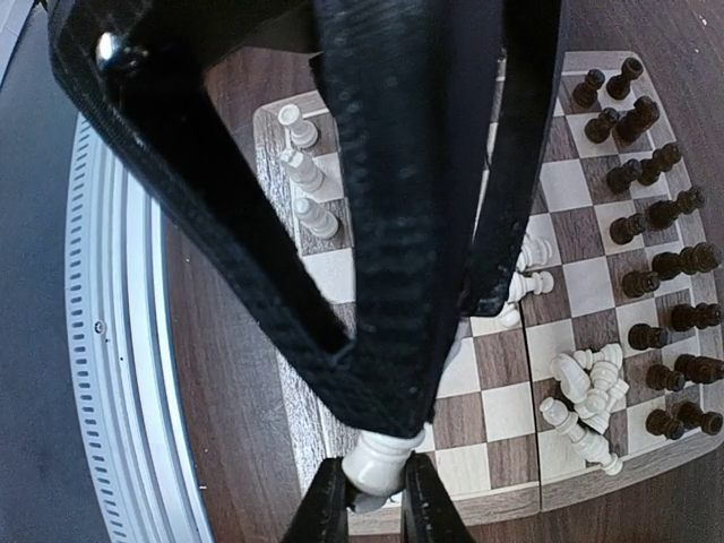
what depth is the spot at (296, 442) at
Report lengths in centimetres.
roughly 21.1 centimetres
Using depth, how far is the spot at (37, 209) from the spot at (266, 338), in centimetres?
roughly 31.4 centimetres
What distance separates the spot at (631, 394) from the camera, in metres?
roughly 0.181 metres
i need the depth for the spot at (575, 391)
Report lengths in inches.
roughly 6.9 inches
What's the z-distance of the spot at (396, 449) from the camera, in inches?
roughly 3.1 inches
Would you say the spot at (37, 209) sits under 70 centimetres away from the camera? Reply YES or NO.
YES
